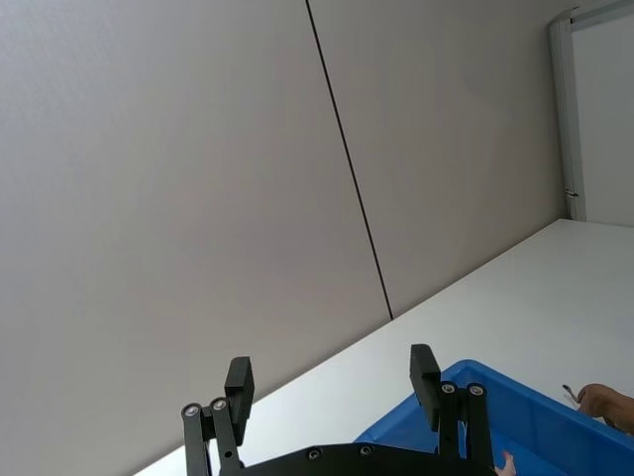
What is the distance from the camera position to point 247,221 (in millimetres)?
490

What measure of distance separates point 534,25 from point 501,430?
25.52 inches

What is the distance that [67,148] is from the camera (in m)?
0.392

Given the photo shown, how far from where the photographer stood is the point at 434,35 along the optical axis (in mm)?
574

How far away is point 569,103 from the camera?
2.220 feet

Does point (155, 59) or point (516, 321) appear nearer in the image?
point (155, 59)

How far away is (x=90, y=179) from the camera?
0.406m

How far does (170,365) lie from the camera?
47.4 cm

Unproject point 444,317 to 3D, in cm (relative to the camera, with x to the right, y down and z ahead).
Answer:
(18.6, 12.6, 57.8)

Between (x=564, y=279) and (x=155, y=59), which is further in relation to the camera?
(x=564, y=279)

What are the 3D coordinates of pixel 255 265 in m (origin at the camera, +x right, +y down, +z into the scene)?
(-0.082, 0.042, 0.503)

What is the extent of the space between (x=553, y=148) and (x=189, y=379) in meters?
0.738

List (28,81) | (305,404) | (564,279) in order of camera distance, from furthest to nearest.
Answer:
(564,279)
(305,404)
(28,81)

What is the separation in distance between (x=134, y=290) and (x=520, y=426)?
16.32 inches

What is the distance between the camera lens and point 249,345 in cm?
51.7

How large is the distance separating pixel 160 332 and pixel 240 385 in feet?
1.106

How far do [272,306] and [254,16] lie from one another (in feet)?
1.182

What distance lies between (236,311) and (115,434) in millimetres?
196

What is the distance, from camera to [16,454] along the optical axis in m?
0.412

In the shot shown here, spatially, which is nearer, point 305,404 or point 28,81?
point 28,81

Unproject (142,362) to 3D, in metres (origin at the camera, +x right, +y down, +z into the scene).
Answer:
(-0.208, 0.153, 0.458)

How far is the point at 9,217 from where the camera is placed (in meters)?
0.379

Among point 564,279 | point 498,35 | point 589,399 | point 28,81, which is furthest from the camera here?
point 498,35
